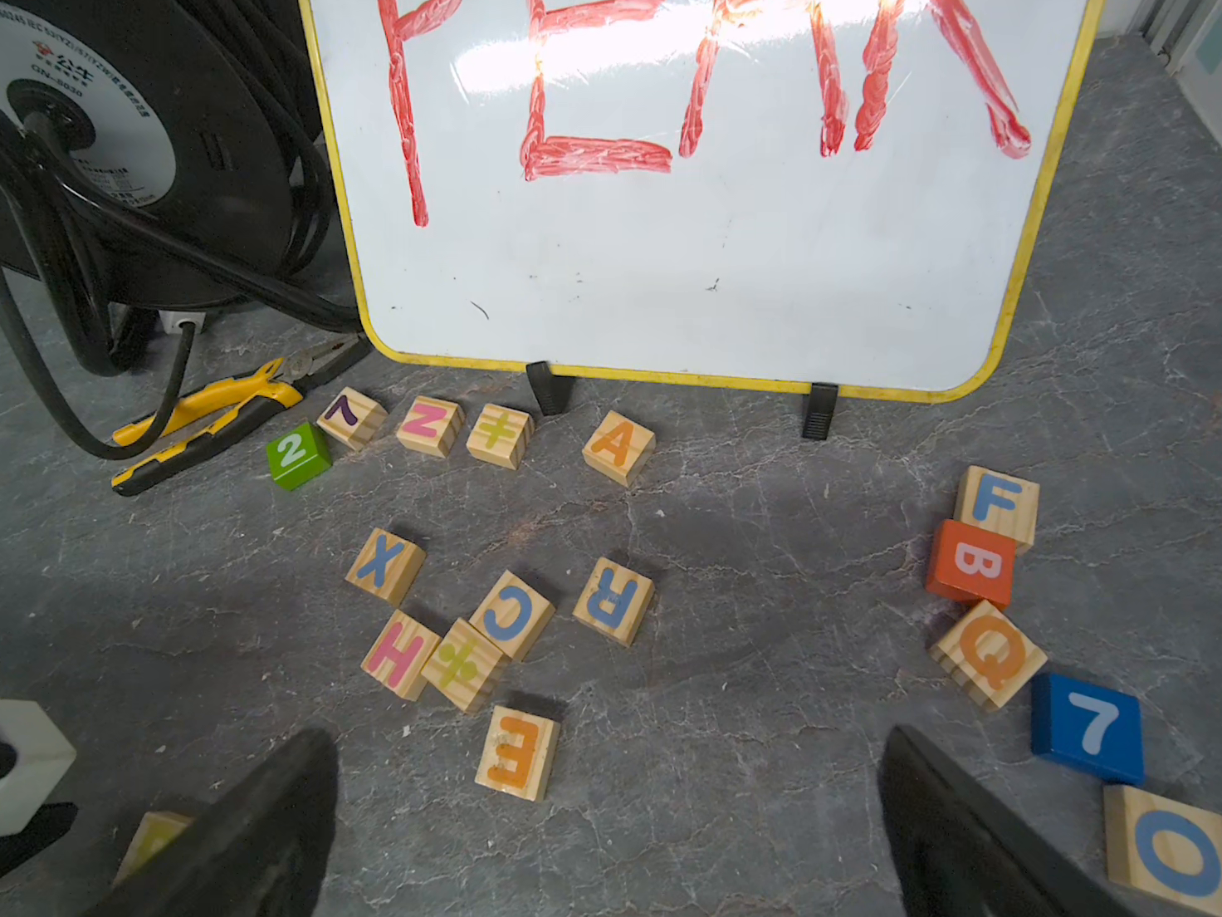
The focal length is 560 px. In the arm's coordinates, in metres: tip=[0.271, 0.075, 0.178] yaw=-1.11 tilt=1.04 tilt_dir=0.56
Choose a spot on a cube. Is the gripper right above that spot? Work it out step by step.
Cube: at (617, 448)
Spot straight below the gripper: (677, 812)
Error right in the picture ≈ -0.024 m
Error up in the picture ≈ 0.161 m
Picture right, in the arm's axes = (cos(yaw), sin(yaw)) = (cos(-1.11), sin(-1.11)) = (0.445, -0.896)
Picture up, in the arm's axes = (-sin(yaw), cos(yaw)) = (0.896, 0.445)
Move = error right × picture right + error up × picture up = -0.024 × (0.445, -0.896) + 0.161 × (0.896, 0.445) = (0.134, 0.093) m
Goal = tip + move = (0.271, 0.075) + (0.134, 0.093) = (0.405, 0.168) m
Distance to move = √(0.134² + 0.093²) = 0.163 m
Lined up (within 0.02 m)? 0.163 ≥ 0.02, so no
